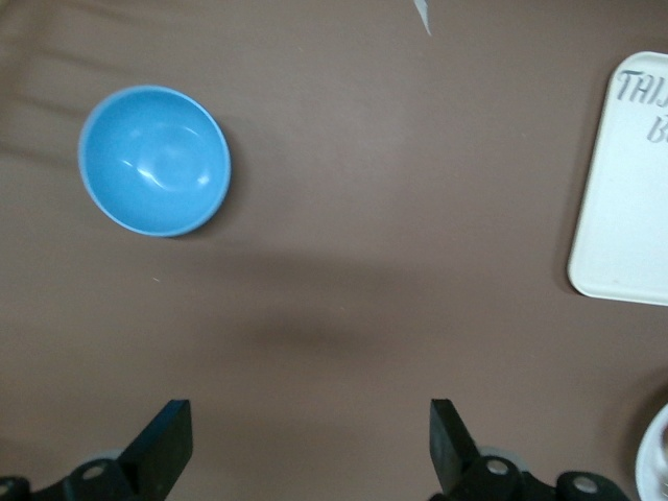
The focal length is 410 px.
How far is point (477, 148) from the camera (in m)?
0.435
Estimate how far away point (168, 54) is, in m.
0.405
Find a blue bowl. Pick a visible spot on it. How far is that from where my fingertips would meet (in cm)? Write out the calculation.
Where the fingertips would meet: at (312, 408), depth ≈ 16.4 cm
Blue bowl: at (153, 153), depth ≈ 40.6 cm
Ahead = object depth - fingertip depth = 40.6 - 16.4 = 24.2 cm
Right of the fingertips ≈ -17.5 cm
Down from the fingertips ≈ -16.5 cm
Total distance = √(ahead² + right² + down²) = √(24.2² + (-17.5)² + (-16.5)²) = 34.1 cm
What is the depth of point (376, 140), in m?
0.428
